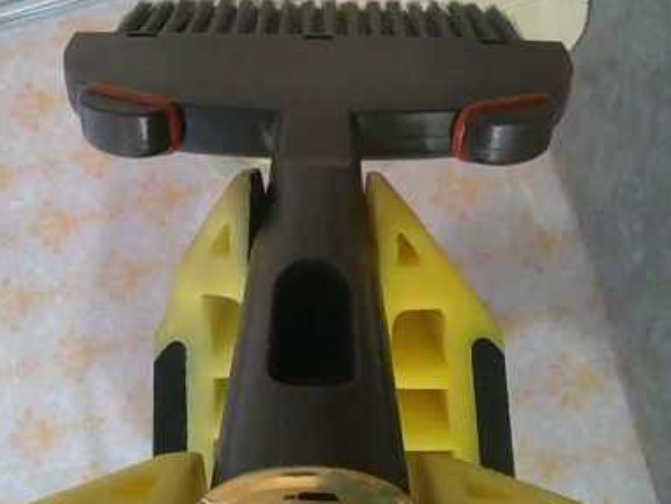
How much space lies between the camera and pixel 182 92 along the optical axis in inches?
6.91

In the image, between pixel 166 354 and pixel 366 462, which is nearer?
pixel 366 462

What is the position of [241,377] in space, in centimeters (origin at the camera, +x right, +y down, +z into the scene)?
(-1.3, 1.7, 9.4)

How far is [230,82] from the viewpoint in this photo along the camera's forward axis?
0.592ft

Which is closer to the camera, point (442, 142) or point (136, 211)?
point (442, 142)

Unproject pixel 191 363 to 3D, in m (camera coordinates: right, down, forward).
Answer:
(-0.026, 0.020, 0.123)

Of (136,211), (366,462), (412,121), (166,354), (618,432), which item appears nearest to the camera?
(366,462)

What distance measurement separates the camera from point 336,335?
10.4 cm

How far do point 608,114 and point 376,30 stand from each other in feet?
1.172

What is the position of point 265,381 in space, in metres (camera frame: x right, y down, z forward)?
(-0.009, 0.017, 0.091)

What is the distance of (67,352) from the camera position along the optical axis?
2.365 feet

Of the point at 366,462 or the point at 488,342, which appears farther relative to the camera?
the point at 488,342

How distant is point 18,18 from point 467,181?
0.525m

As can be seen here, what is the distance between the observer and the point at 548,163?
0.699 m

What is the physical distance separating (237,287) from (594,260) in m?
0.567

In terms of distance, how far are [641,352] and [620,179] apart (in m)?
0.154

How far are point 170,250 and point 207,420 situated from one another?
2.056 feet

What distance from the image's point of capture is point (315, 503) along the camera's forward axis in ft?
0.241

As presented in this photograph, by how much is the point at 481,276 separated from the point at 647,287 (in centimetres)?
20.2

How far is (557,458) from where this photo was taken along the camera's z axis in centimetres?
68.7

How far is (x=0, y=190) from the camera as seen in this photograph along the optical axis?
2.437ft

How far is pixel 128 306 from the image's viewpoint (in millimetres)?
723

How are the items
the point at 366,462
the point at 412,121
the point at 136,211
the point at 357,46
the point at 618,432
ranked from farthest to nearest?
the point at 136,211, the point at 618,432, the point at 357,46, the point at 412,121, the point at 366,462
